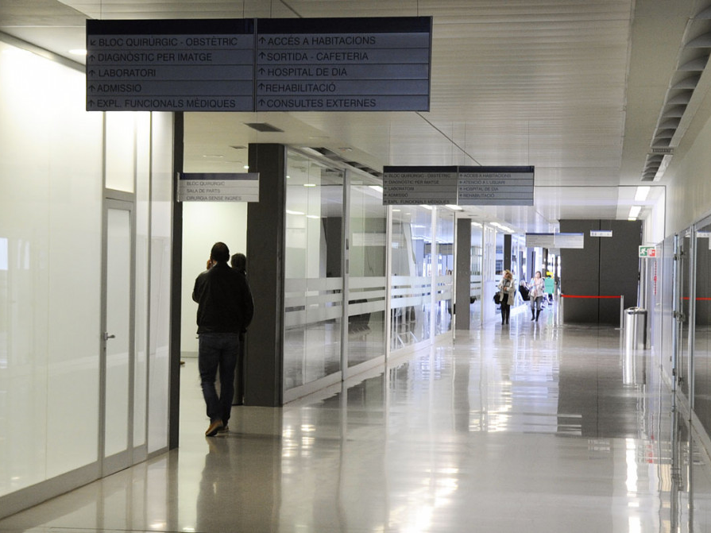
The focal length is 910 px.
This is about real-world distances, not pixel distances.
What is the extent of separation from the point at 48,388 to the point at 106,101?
204cm

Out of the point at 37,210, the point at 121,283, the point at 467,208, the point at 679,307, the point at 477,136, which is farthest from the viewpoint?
the point at 467,208

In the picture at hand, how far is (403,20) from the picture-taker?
15.6 feet

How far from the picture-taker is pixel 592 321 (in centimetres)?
2855

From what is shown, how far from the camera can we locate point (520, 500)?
6098 millimetres

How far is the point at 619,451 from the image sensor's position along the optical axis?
7.93 m

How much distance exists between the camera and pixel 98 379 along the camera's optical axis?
650cm

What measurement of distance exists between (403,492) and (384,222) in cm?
997

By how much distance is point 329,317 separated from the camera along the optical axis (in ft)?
41.5

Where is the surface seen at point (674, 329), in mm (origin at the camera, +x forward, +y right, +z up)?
(12922, 4500, -887)

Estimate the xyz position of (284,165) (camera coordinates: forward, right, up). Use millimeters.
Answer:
(10714, -844, 1191)

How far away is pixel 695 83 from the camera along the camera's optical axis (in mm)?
7309

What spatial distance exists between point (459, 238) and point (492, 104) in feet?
56.3

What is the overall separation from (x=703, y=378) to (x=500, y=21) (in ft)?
15.7

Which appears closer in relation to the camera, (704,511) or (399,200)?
(704,511)

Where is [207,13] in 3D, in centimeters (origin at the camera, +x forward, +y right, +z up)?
(568, -93, 159)

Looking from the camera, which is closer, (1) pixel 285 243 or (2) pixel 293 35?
(2) pixel 293 35

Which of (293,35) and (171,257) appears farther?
(171,257)

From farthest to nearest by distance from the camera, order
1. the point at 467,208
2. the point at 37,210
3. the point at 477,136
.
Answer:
the point at 467,208 > the point at 477,136 > the point at 37,210

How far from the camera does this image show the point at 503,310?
28521 millimetres

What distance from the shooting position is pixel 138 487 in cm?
629

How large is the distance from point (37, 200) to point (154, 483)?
2157 mm

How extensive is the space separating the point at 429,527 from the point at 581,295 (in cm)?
2414
